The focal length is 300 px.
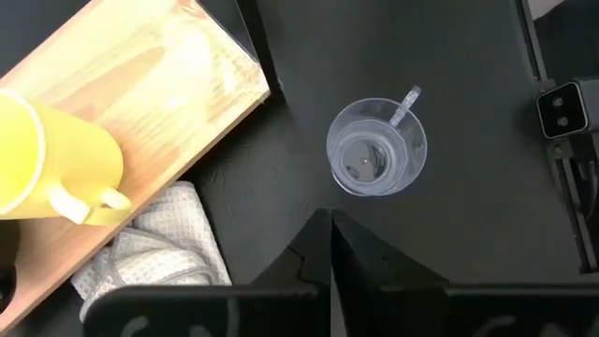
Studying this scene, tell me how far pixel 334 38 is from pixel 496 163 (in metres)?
0.213

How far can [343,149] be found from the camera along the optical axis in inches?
12.42

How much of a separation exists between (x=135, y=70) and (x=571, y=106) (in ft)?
1.346

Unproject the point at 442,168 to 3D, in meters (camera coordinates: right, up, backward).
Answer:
(0.142, 0.004, -0.306)

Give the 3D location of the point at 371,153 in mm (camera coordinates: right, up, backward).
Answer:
(72, 19, -313)

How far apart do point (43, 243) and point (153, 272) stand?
4.22 inches

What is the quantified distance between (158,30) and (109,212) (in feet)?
0.611

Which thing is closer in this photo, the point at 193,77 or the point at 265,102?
the point at 193,77

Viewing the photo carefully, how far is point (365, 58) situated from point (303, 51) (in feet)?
0.223

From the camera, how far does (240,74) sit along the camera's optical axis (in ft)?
0.946

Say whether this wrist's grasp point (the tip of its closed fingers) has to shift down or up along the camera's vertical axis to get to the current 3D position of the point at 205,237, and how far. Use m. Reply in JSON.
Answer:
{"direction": "down", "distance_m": 0.045}

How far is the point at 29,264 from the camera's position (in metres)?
0.279

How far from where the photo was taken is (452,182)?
0.996 feet

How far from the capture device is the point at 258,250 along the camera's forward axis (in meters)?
0.310

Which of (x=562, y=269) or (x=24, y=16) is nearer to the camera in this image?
(x=562, y=269)

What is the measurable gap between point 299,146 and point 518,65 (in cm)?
24.4

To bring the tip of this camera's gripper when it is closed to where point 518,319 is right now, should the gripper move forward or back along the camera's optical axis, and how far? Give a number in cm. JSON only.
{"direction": "back", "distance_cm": 7.3}

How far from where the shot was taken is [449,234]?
298 millimetres

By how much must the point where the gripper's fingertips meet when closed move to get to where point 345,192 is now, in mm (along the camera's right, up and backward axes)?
(35, -2, -201)

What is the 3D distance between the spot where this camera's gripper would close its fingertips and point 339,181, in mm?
205

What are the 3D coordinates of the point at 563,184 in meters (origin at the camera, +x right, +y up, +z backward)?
(0.256, -0.013, -0.292)

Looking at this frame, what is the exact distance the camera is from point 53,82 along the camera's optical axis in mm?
301

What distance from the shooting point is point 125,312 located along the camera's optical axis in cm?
3.5

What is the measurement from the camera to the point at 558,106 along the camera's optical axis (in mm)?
281

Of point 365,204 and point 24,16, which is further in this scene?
point 24,16
